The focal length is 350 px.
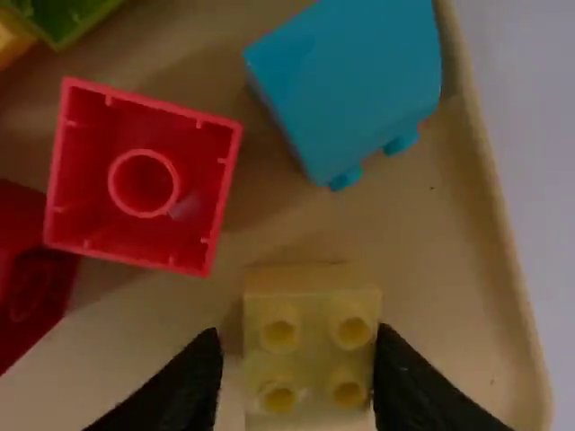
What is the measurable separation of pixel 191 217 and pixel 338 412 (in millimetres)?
59

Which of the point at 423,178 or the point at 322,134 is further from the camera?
the point at 423,178

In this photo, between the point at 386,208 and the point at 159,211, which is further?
the point at 386,208

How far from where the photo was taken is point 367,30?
0.193ft

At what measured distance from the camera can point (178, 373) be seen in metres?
0.067

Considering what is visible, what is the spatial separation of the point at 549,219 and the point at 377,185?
5.9 cm

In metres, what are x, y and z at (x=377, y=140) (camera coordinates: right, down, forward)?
(0.017, -0.016, 0.072)

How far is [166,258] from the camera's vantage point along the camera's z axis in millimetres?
72

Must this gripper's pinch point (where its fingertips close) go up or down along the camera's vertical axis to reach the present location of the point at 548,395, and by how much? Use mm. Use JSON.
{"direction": "down", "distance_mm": 23}

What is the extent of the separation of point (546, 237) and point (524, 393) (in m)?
0.051

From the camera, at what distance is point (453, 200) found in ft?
0.324

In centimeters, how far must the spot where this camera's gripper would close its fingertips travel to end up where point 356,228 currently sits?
3.6

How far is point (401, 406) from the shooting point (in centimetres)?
7.1

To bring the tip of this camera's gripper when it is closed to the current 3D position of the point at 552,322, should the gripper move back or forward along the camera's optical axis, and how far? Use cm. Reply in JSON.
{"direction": "forward", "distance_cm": 2.2}

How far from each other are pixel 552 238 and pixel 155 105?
0.119 m

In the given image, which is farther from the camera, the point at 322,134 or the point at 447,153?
the point at 447,153

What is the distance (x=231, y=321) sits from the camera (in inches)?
3.92

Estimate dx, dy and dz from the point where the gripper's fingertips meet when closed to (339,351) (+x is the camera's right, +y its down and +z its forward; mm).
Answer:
(10, -3, -12)

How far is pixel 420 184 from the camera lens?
0.317ft

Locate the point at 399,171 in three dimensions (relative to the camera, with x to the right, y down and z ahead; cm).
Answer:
(2.8, -1.3, 9.5)

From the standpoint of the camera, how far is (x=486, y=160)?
0.096 meters

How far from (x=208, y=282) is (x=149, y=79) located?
54mm

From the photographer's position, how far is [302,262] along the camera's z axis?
3.88 inches

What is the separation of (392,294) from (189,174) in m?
0.066

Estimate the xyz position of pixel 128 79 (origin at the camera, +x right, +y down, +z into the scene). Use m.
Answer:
(-0.040, -0.034, 0.084)
